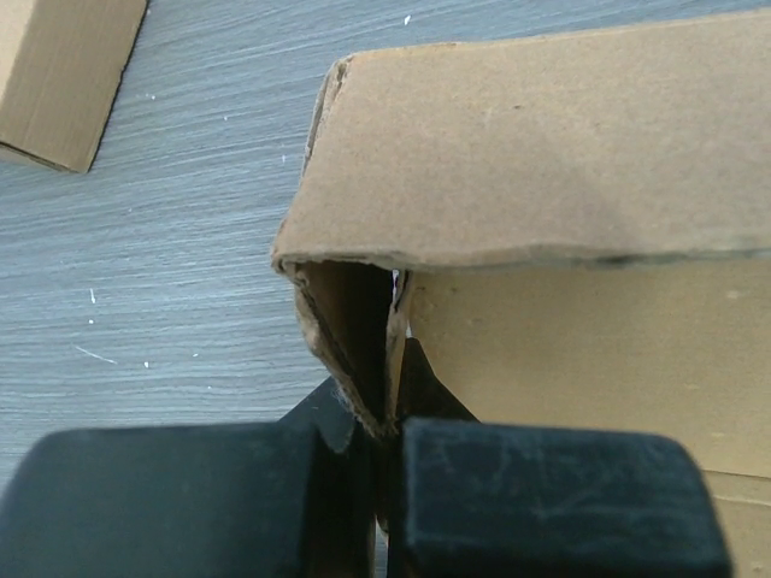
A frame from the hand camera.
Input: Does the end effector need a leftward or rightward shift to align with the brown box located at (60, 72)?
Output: left
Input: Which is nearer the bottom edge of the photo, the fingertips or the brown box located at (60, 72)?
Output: the fingertips
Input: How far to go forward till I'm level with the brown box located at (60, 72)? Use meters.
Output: about 0.222 m
